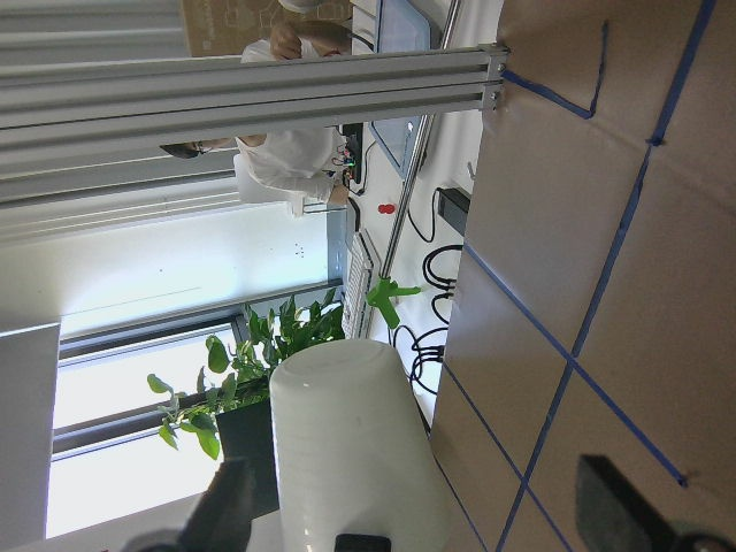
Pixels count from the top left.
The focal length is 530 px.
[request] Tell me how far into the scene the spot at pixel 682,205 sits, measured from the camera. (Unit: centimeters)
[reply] 41.5 cm
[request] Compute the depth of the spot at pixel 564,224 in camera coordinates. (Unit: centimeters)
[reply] 54.9 cm
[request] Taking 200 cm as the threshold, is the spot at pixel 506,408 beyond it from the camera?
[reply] nope
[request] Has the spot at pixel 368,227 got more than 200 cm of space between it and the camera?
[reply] nope
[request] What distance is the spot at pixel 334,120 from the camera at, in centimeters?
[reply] 53.5 cm
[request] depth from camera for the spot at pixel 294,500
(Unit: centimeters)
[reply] 22.6 cm
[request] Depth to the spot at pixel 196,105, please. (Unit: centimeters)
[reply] 47.8 cm
